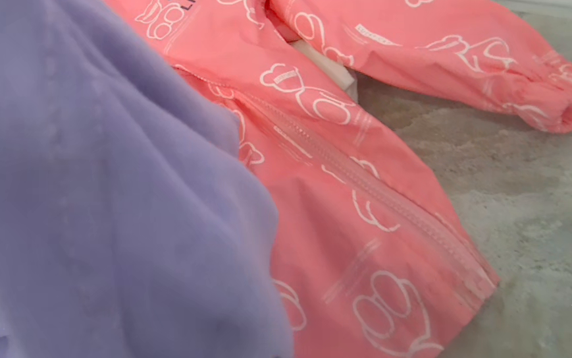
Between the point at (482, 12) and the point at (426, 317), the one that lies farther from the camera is the point at (482, 12).
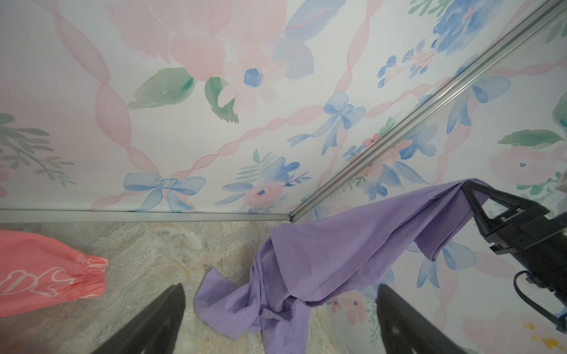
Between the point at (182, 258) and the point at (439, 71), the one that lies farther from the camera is the point at (439, 71).
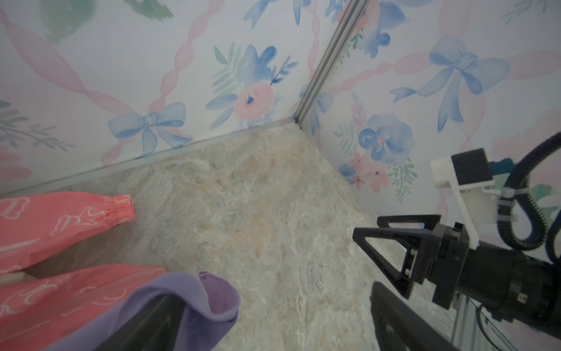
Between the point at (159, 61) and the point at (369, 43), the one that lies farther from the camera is the point at (369, 43).
